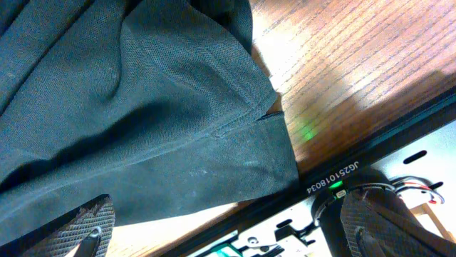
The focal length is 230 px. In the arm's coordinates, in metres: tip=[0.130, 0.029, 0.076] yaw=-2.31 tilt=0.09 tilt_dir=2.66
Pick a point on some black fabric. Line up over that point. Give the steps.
Black fabric: at (138, 93)
Spot straight below the gripper: (224, 130)
Gap right in the image ≈ -0.053 m
Gap up in the image ≈ 0.025 m
Image right, in the arm's axes = (cos(yaw), sin(yaw)) = (cos(-2.31), sin(-2.31)) = (-0.674, -0.739)
Image up, in the arm's axes = (-sin(yaw), cos(yaw)) = (0.739, -0.674)
Move = gap right × image right + gap up × image up = -0.053 × (-0.674, -0.739) + 0.025 × (0.739, -0.674) = (0.054, 0.022) m
Target = tip + move = (0.130, 0.029) + (0.054, 0.022) = (0.184, 0.051) m
Distance to move = √(0.054² + 0.022²) = 0.058 m
Already lined up (within 0.02 m)? 0.058 ≥ 0.02, so no
